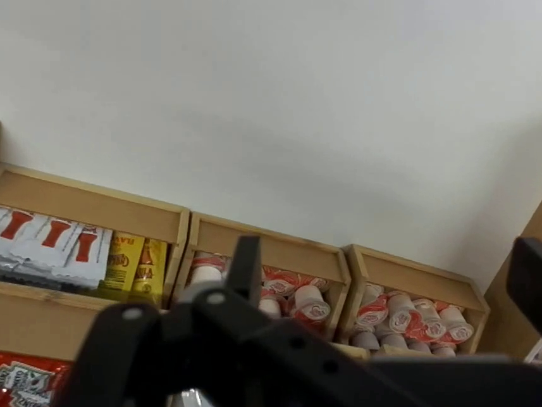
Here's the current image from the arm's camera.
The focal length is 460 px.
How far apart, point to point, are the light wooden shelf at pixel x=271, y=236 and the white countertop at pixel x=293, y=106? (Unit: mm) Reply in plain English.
The distance is about 138 mm.

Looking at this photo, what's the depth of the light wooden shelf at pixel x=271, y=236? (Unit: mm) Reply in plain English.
Roughly 469 mm from the viewpoint.

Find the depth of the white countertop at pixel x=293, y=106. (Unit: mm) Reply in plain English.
Its depth is about 397 mm.

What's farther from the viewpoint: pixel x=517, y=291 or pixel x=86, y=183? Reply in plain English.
Pixel x=86, y=183 is deeper.

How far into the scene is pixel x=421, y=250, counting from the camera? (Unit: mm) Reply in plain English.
The depth is 502 mm.

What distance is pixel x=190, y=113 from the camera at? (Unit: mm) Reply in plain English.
Pixel x=190, y=113 sits about 397 mm away.

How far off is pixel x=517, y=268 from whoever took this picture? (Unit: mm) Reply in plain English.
It's 150 mm away.

